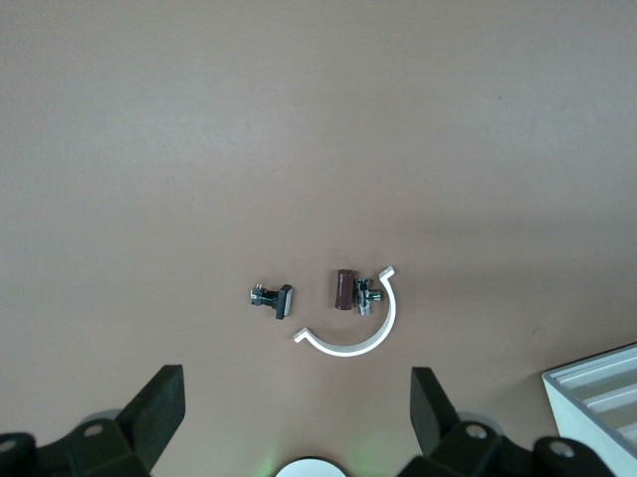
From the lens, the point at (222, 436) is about 68.6 centimetres away.
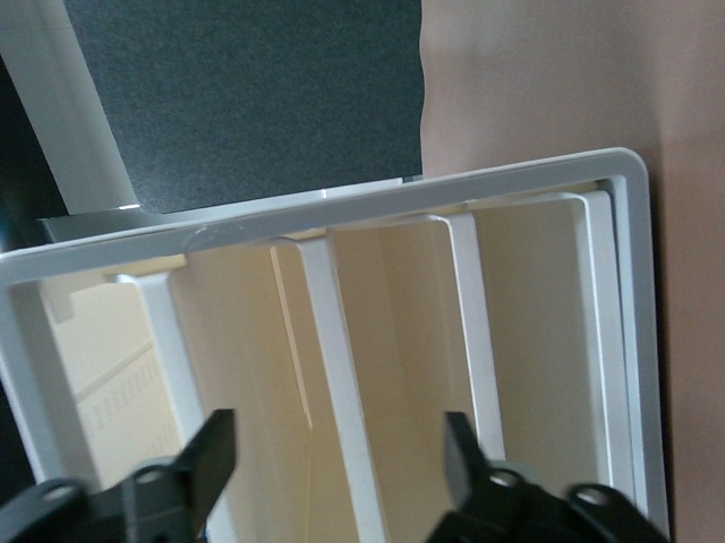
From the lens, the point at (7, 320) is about 17.8 centimetres away.
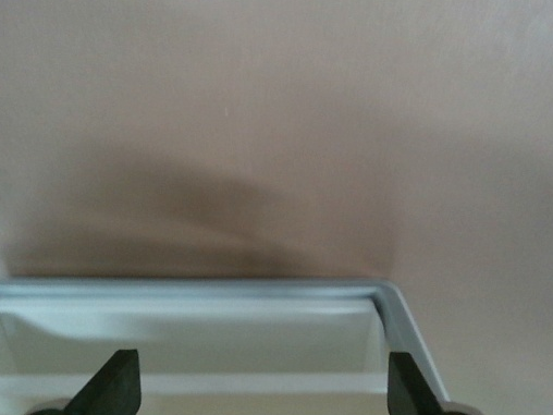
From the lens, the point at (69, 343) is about 28.3 centimetres away.
